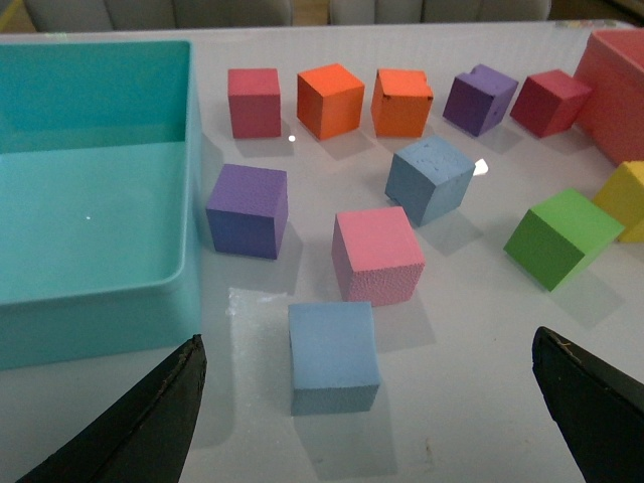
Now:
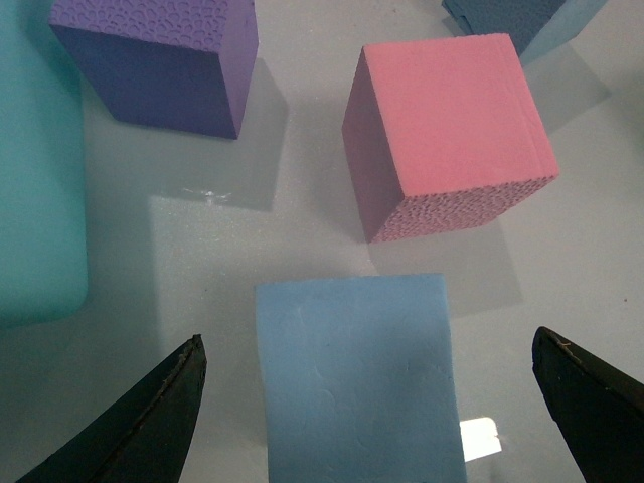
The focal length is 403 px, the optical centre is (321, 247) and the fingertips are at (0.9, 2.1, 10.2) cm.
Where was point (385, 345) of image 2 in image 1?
[344, 328]
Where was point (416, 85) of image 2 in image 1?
[359, 228]
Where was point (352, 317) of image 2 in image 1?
[330, 317]
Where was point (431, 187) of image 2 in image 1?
[365, 267]
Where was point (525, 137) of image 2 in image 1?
[409, 247]
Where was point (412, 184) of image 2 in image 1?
[356, 266]
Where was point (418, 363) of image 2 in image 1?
[358, 335]
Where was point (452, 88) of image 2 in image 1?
[375, 228]
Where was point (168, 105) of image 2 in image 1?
[245, 242]
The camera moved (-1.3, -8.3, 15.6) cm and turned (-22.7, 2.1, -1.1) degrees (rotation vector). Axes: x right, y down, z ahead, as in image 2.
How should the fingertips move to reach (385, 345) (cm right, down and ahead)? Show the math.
In image 1: (344, 328)
Lens distortion: small
With the camera's turn undone = (344, 328) rotated by (22.7, -2.1, 1.1) degrees = (329, 166)
Shift in y = 166 - 345 = -179 px
Pixels from centre = 166 - 247 = -81 px
Depth = (focal length * move down - pixels from centre * move ahead) / shift = (403 * (-8.3) - (-81) * 15.6) / (-179) = (-3344.9 - (-1263.6)) / (-179) = -2081.3 / (-179) = 11.6 cm
Right of the camera = (x - centre x) * depth / focal length = (385 - 321) * 11.6 / 403 = 1.8 cm
Down from the camera = (y - centre y) * depth / focal length = (345 - 247) * 11.6 / 403 = 2.8 cm
From the fingertips = (right, down, depth) - fingertips = (1.8, 2.8, 11.6) - (0.9, 2.1, 10.2) = (0.9, 0.7, 1.4) cm
Is that point where the fingertips would close? maybe
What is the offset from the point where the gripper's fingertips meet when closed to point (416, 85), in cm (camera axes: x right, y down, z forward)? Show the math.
In image 1: (359, 228)
Lens distortion: small
With the camera's turn undone = (359, 228) rotated by (22.7, -2.1, 1.1) degrees = (349, 57)
Shift in x = 349 - 416 = -67 px
Pixels from centre = 349 - 321 = 28 px
Depth = (focal length * move right - pixels from centre * move ahead) / shift = (403 * (-1.3) - 28 * 15.6) / (-67) = (-523.9 - 436.8) / (-67) = -960.7 / (-67) = 14.3 cm
Right of the camera = (x - centre x) * depth / focal length = (416 - 321) * 14.3 / 403 = 3.4 cm
Down from the camera = (y - centre y) * depth / focal length = (85 - 247) * 14.3 / 403 = -5.7 cm
From the fingertips = (right, down, depth) - fingertips = (3.4, -5.7, 14.3) - (0.9, 2.1, 10.2) = (2.5, -7.8, 4.1) cm
Is that point where the fingertips would close? no
